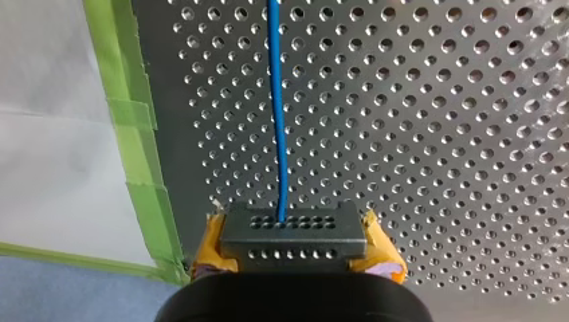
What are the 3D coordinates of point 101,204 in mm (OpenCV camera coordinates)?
(-198, 35, 435)

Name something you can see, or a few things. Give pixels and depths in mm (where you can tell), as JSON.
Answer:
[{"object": "blue cable", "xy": [275, 113]}, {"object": "grey connector", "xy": [294, 231], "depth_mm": 115}, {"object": "perforated table", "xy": [435, 134], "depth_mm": 303}]

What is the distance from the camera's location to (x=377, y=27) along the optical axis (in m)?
0.268

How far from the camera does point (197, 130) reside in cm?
34.8

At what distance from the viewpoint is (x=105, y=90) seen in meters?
0.345

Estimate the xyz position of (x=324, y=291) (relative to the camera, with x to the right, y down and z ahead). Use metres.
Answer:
(0.008, 0.024, 0.082)

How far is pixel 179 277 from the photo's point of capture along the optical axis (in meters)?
0.476

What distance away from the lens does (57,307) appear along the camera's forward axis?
57.0 cm

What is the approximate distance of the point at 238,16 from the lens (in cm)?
28.4

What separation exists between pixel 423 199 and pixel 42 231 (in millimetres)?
440

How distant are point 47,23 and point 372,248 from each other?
332mm

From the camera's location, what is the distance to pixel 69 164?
1.352 feet

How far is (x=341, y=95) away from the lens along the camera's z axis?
0.301m

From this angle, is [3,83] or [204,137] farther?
[3,83]

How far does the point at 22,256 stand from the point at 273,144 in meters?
0.416

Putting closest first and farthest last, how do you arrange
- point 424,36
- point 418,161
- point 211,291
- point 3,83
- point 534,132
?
point 211,291
point 424,36
point 534,132
point 418,161
point 3,83

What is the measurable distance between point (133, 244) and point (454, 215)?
0.344m

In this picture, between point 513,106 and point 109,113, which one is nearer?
point 513,106
